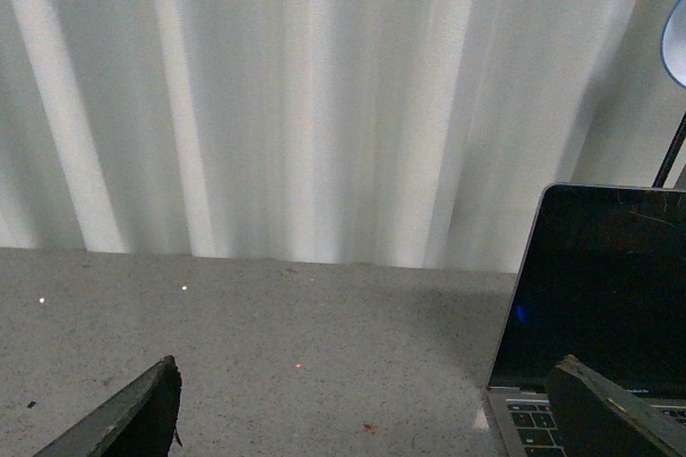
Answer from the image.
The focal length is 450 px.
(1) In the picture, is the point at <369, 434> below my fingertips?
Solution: yes
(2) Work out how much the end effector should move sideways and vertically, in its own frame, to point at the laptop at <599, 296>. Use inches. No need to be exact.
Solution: right 9 / down 5
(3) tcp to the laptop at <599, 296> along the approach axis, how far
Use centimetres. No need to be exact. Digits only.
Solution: 24
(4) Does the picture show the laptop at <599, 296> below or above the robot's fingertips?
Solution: above
